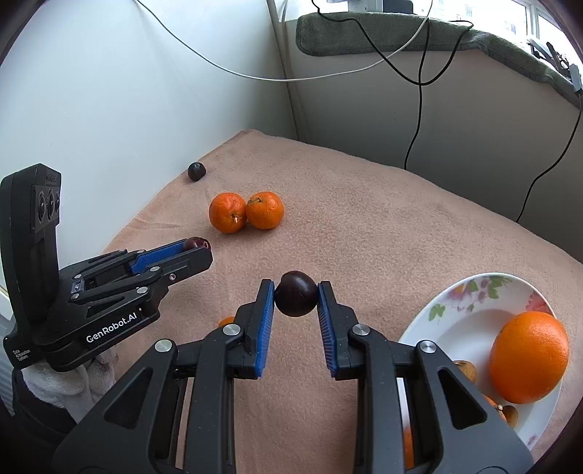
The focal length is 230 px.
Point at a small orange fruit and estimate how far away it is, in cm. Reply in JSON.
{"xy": [266, 209], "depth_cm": 20.6}
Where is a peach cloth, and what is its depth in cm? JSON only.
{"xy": [391, 239], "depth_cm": 18.8}
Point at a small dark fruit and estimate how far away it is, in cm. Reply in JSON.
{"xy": [296, 292], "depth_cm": 10.8}
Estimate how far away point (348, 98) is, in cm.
34.0
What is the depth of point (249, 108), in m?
0.361
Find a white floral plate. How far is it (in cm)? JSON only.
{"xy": [464, 318], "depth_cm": 11.6}
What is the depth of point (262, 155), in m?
0.306
